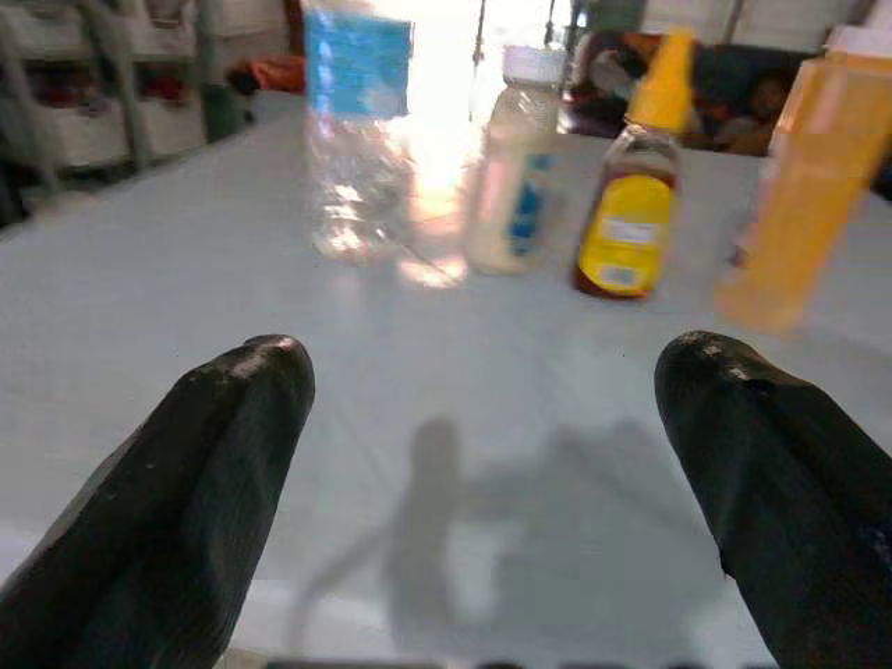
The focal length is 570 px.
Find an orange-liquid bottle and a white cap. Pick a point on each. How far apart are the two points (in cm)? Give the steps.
Orange-liquid bottle: at (834, 126), depth ≈ 28.7 cm
White cap: at (527, 63), depth ≈ 30.4 cm
Gap across the image ≈ 15.9 cm
Depth gap = 30.4 - 28.7 = 1.7 cm
Straight-line distance = sqrt(gap across the image^2 + depth gap^2) = sqrt(15.9^2 + 1.7^2) = 16.0 cm
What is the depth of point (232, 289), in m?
0.33
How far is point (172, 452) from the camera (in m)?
0.06
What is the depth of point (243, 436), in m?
0.07
